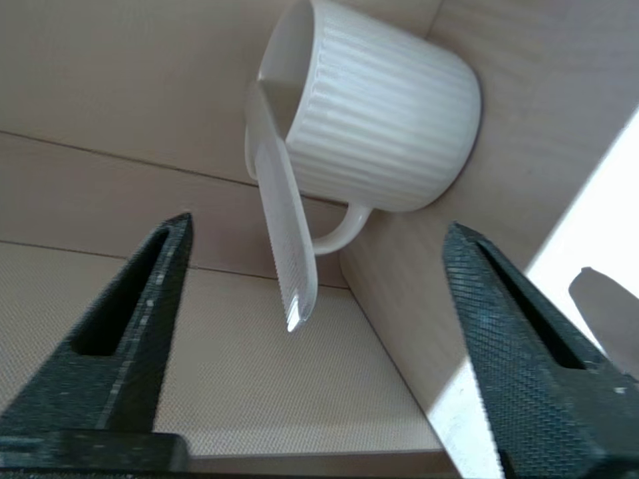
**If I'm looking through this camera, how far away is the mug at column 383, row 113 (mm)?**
207 millimetres

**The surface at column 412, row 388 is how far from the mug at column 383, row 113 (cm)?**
14.8 centimetres

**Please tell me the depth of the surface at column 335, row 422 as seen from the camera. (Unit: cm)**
20.1 centimetres

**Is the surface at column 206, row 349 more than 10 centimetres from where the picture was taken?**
Yes

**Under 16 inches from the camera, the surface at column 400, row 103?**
Yes

